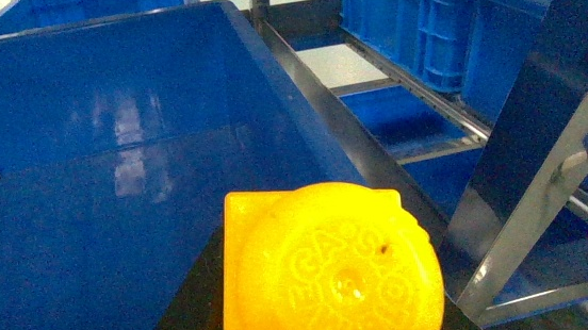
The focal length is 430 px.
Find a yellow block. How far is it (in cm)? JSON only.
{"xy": [333, 284], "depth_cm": 5.9}
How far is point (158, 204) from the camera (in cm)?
47.8
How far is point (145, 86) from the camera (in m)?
0.526
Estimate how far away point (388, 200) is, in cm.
7.1
